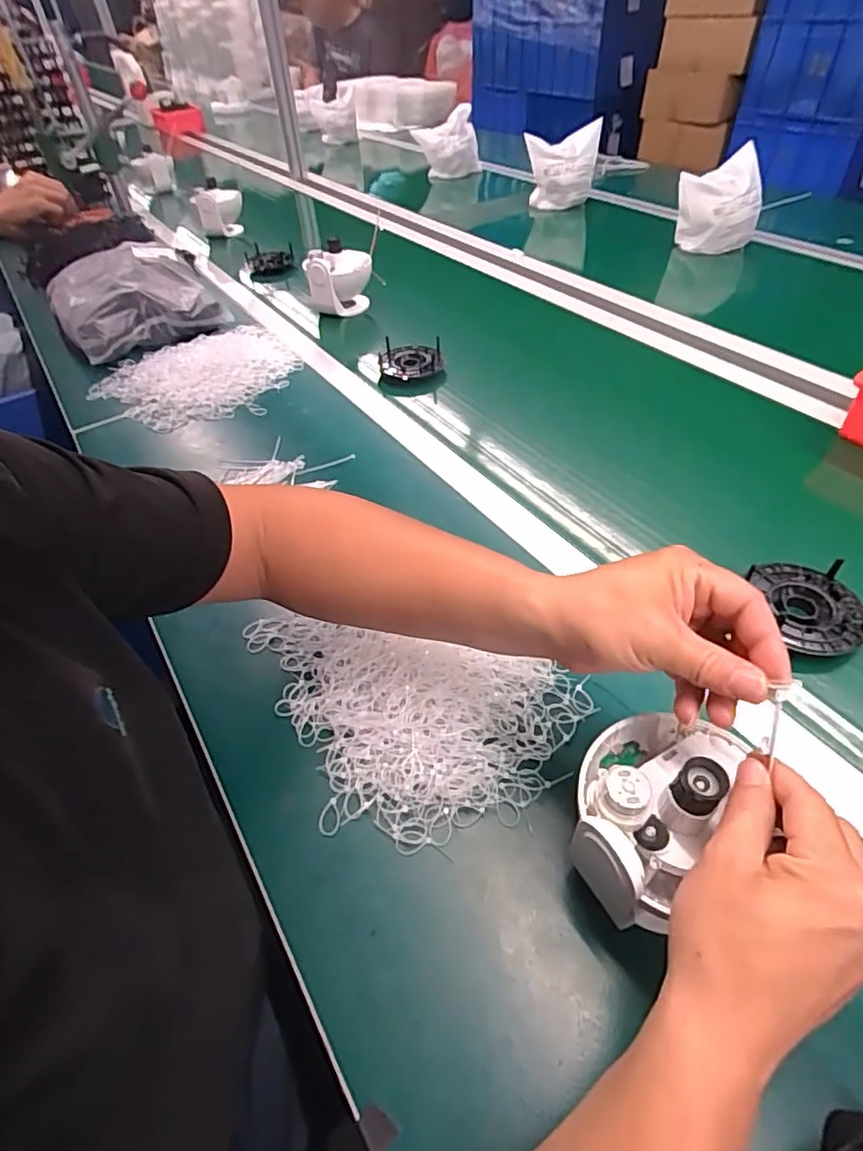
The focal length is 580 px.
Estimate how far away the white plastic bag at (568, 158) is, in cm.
138.0
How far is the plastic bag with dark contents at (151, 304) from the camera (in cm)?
99.6
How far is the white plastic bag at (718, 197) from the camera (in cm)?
114.7
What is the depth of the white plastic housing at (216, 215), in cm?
137.1
